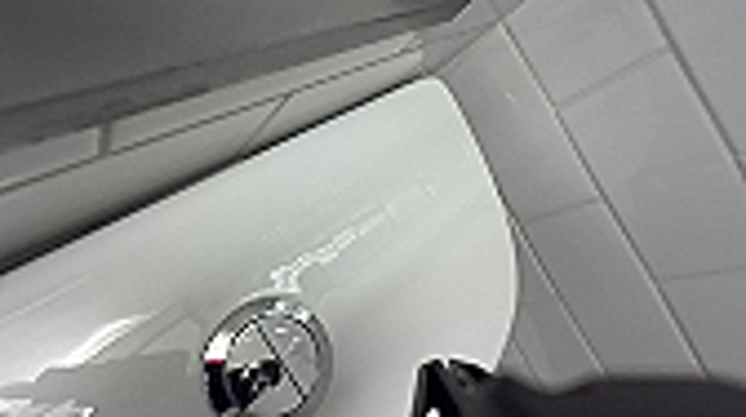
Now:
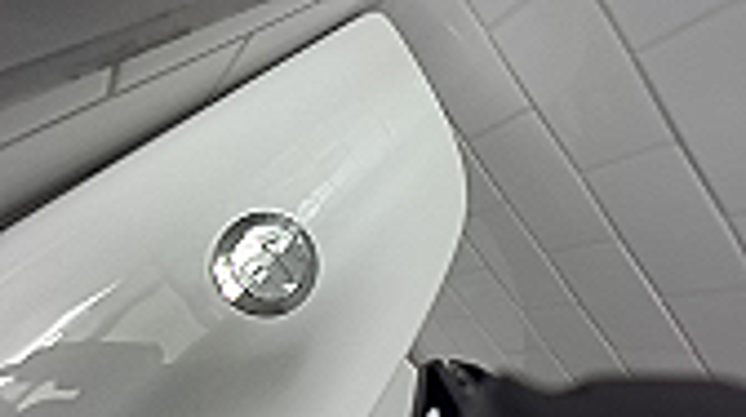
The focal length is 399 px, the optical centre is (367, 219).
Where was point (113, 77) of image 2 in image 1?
[105, 136]
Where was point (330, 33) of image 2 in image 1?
[383, 95]
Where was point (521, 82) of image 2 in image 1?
[592, 171]
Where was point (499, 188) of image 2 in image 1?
[552, 282]
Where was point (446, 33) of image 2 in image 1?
[509, 108]
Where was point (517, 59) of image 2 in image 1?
[589, 145]
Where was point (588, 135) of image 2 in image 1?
[669, 240]
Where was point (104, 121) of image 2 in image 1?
[99, 179]
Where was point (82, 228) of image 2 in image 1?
[51, 300]
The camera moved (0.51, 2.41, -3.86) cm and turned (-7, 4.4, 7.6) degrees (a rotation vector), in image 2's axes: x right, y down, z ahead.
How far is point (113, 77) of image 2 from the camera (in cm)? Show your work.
In image 1: (105, 136)
Lens distortion: small
Without the rotation = (105, 136) rotated by (7, -4.4, -7.6) degrees = (37, 119)
Parallax in x = 37 − 113 = -76 px
Pixels from centre = 37 − 367 = -330 px
Depth = (focal length × move right − pixels from centre × move ahead) / parallax = (399 × 0.51 − (-330) × (-3.86)) / (-76) = (203.49 − 1273.8) / (-76) = -1070.31 / (-76) = 14.1 cm
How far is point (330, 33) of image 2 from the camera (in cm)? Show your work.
In image 1: (383, 95)
Lens distortion: small
Without the rotation = (383, 95) rotated by (7, -4.4, -7.6) degrees = (332, 40)
Parallax in y = 40 − 33 = 7 px, too small to triangulate
Depth ≈ 29.7 cm
